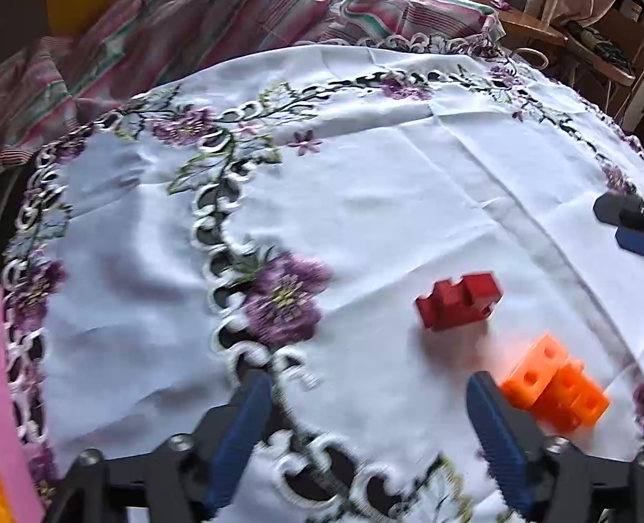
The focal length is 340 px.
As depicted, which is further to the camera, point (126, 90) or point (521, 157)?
point (126, 90)

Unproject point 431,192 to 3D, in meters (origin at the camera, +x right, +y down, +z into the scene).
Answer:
(0.083, -0.054, 0.249)

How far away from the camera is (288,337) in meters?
0.179

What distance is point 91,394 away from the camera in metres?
0.150

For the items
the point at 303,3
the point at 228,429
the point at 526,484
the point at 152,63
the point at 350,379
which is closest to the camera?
the point at 526,484

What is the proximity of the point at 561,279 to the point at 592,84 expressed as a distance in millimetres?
1782

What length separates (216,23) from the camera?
41.4 centimetres

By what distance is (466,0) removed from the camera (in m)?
0.424

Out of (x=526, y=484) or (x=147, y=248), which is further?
(x=147, y=248)

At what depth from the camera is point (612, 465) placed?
50 mm

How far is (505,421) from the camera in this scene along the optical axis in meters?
0.075

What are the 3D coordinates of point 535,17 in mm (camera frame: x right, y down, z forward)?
(845, -1070, 960)

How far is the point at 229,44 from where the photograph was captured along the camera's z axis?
42.4cm

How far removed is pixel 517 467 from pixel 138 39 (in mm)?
677

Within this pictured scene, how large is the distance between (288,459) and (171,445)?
86 millimetres

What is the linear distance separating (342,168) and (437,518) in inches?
9.50

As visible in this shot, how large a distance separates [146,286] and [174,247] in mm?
33

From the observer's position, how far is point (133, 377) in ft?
0.523

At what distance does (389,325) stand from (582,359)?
5.22 inches

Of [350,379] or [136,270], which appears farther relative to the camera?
[136,270]

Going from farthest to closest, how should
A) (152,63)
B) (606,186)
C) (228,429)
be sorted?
(152,63)
(606,186)
(228,429)

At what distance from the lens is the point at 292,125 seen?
283mm

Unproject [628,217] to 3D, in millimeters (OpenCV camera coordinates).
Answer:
(152, -26, 120)
